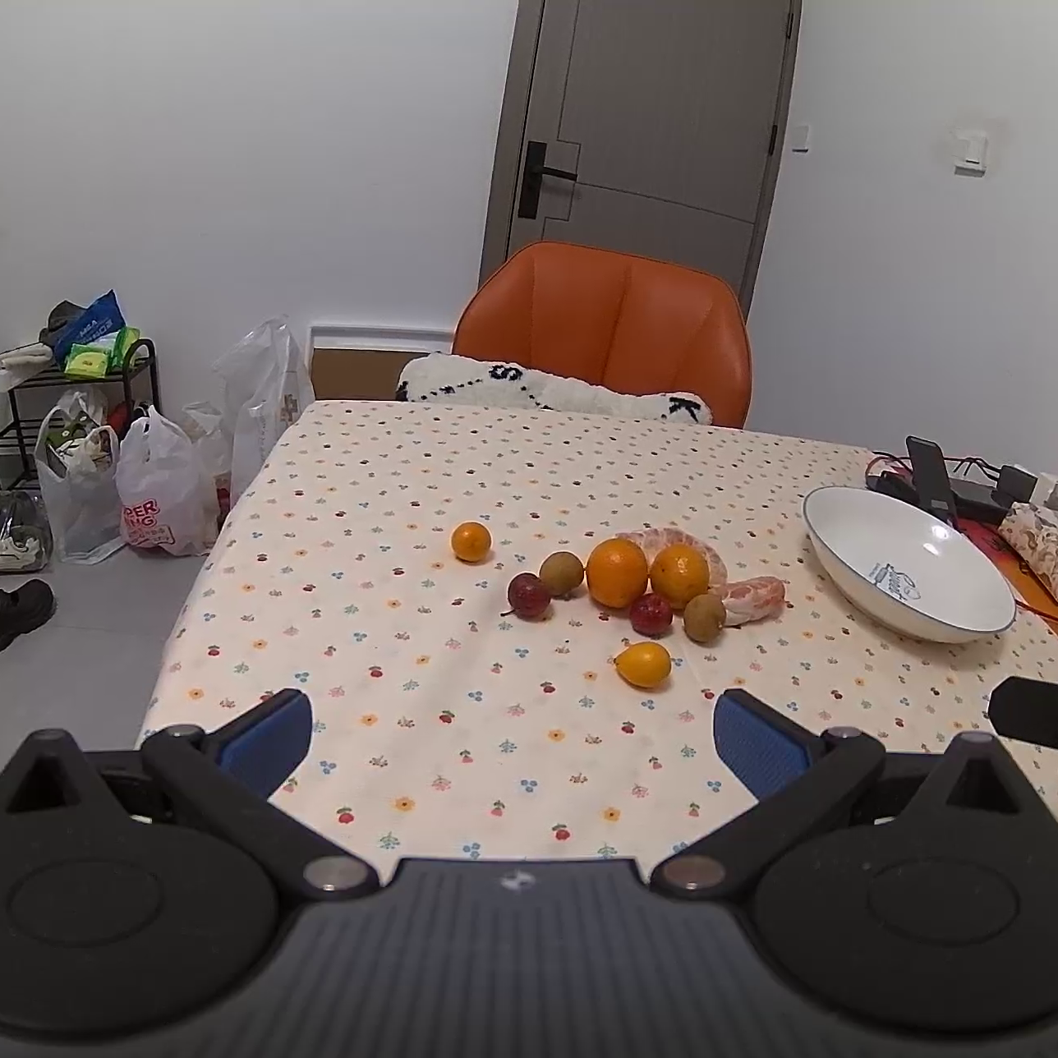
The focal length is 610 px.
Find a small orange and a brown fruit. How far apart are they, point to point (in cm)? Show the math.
Small orange: at (616, 565), depth ≈ 35.8 cm
Brown fruit: at (703, 617), depth ≈ 35.2 cm
Offset across the image ≈ 6.1 cm
Depth offset = 35.8 - 35.2 = 0.6 cm
Straight-line distance = √(offset across the image² + depth offset²) = √(6.1² + 0.6²) = 6.1 cm
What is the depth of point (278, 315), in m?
1.66
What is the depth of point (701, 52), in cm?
134.8
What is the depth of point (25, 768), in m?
0.07
